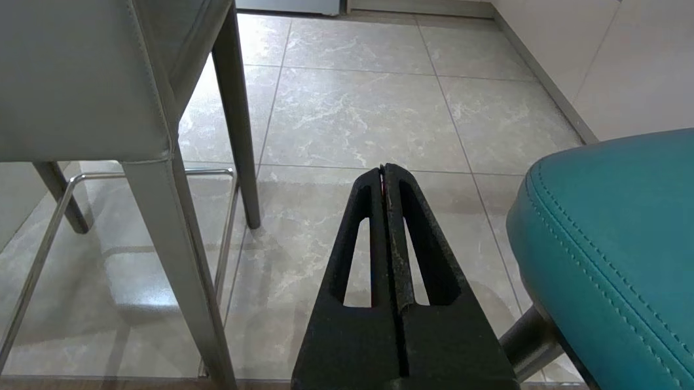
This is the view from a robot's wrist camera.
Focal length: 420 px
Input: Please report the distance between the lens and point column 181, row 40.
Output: About 42.6 cm.
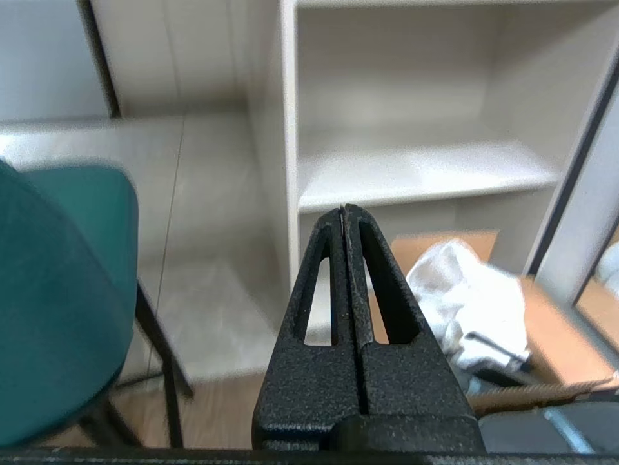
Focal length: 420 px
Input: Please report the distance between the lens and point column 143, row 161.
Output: About 191.3 cm.
